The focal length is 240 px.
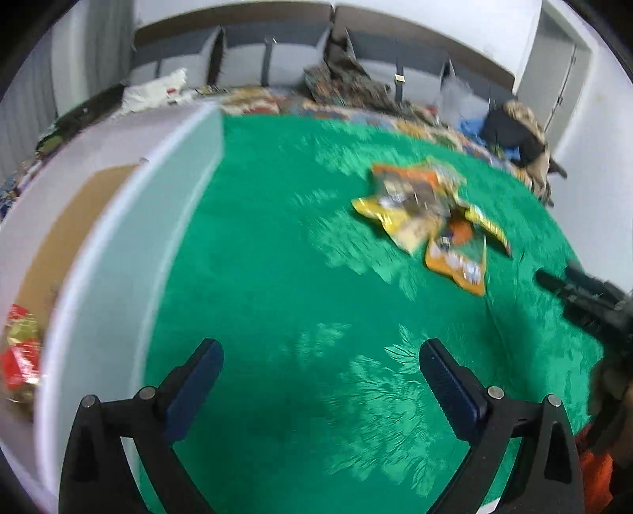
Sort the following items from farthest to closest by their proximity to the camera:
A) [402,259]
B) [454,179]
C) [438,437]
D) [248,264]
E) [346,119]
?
1. [346,119]
2. [454,179]
3. [402,259]
4. [248,264]
5. [438,437]

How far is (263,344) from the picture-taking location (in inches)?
7.72

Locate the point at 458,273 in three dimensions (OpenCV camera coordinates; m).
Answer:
(0.170, 0.001, 0.265)

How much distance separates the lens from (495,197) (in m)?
0.434

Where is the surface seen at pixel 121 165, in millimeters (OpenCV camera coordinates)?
(-383, -207, 322)

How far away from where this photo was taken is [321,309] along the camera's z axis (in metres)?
0.222

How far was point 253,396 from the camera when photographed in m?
0.169

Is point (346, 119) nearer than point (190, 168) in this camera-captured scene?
No

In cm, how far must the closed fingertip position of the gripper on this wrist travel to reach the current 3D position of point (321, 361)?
7.5

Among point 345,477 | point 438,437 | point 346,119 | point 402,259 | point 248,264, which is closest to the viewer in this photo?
point 345,477

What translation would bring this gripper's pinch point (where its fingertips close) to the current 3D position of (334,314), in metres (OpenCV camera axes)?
(0.014, 0.004, 0.091)

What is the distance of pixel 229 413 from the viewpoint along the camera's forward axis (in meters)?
0.157

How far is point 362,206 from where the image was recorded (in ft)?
0.961

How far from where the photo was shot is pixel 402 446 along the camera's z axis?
0.509 feet

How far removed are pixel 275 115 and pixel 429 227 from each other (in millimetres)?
460

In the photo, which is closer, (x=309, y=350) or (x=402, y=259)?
(x=309, y=350)

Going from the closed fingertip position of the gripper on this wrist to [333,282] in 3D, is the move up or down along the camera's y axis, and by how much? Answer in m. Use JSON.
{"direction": "up", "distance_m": 0.024}

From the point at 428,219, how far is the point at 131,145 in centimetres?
51.2

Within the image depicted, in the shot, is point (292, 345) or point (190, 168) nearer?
point (292, 345)

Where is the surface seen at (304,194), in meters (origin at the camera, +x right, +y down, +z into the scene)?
(-0.020, -0.106, 0.319)

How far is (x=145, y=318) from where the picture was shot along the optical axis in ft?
0.606

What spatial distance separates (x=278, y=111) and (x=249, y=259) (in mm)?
742

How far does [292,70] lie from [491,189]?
1.055 m

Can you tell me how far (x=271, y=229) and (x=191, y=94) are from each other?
42.47 inches

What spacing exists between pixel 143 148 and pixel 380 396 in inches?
19.88

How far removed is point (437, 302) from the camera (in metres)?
0.243

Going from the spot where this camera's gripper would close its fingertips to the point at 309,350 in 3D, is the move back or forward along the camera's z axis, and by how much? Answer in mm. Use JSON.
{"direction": "forward", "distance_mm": 68}
